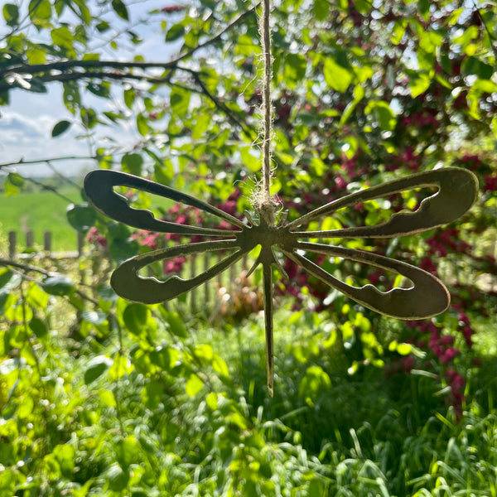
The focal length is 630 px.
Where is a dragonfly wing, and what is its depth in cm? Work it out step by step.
Location: (405, 222)
Edge pixels: (287, 227), (476, 187)
Apparent span = √((476 − 287)² + (227 − 187)²) = 193 px
Physical span ≈ 7.1 cm
Depth = focal length × physical span / apparent span = 630 × 7.1 / 193 = 23.2 cm
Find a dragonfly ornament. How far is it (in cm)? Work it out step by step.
Location: (290, 243)
Edge pixels: (88, 197), (462, 214)
Apparent span = √((462 − 88)² + (214 − 197)²) = 374 px
Physical span ≈ 14.4 cm
Depth = focal length × physical span / apparent span = 630 × 14.4 / 374 = 24.3 cm
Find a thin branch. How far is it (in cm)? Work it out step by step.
Location: (224, 108)
Edge pixels: (194, 74), (253, 138)
Apparent span = √((253 − 194)² + (138 − 74)²) = 87 px
Physical span ≈ 6.6 cm
Depth = focal length × physical span / apparent span = 630 × 6.6 / 87 = 47.8 cm
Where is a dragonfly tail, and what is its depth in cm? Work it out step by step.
Location: (267, 325)
Edge pixels: (266, 262), (271, 395)
Apparent span = √((271 − 266)² + (395 − 262)²) = 133 px
Physical span ≈ 5.2 cm
Depth = focal length × physical span / apparent span = 630 × 5.2 / 133 = 24.6 cm
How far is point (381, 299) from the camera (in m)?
0.24
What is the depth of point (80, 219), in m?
0.37
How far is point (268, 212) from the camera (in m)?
0.24
